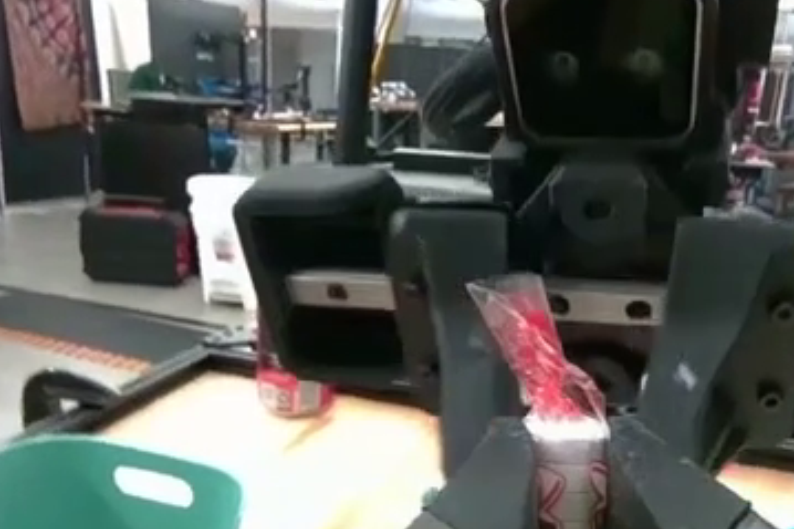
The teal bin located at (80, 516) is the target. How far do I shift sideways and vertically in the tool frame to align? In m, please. Aligning the claw with the teal bin located at (80, 516) in the gripper's frame takes 0.237 metres to the left and 0.174 metres down.
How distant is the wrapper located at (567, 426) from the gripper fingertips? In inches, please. That's about 0.3 inches.
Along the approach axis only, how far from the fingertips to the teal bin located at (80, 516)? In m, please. The teal bin located at (80, 516) is 0.230 metres ahead.
